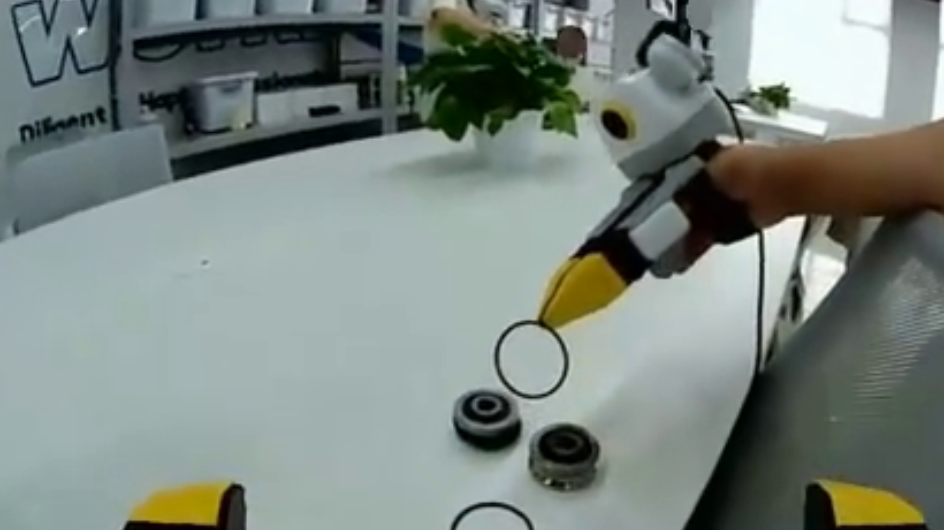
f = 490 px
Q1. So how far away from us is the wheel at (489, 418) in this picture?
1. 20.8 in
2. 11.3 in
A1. 2. 11.3 in

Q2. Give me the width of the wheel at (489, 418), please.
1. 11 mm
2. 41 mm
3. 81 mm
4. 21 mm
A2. 2. 41 mm

